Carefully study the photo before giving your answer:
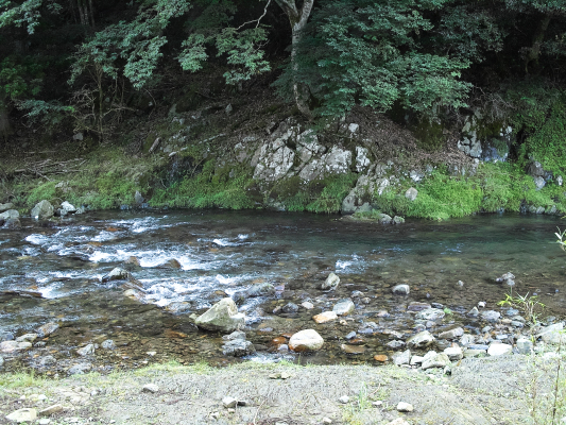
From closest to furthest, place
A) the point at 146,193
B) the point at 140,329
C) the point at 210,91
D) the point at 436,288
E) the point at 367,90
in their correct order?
the point at 140,329
the point at 436,288
the point at 367,90
the point at 146,193
the point at 210,91

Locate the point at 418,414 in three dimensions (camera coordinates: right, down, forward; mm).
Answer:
(915, 1361, 3115)

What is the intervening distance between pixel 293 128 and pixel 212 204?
3.19 m

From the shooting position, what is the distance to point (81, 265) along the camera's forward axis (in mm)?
8361

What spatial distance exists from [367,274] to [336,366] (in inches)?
133

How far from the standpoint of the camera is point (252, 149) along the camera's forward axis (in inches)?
540

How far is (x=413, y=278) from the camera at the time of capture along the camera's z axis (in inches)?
292

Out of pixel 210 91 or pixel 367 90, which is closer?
pixel 367 90

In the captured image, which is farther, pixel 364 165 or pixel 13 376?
pixel 364 165

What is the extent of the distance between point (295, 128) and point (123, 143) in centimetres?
616

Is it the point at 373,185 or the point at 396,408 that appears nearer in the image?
the point at 396,408

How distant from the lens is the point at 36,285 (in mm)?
7287

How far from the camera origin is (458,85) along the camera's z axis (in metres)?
11.5

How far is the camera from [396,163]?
12606mm

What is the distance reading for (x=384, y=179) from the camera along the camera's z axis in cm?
1224

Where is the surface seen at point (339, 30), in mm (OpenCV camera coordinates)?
(1325, -4280, 10922)

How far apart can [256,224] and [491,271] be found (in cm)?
546

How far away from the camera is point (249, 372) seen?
13.6 feet

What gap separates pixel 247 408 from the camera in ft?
10.9

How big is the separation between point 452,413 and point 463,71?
13283 millimetres

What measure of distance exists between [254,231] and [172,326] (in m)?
4.99

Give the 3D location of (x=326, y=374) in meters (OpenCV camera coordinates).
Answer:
(0.37, 1.38, 3.97)

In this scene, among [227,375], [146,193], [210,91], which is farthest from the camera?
[210,91]
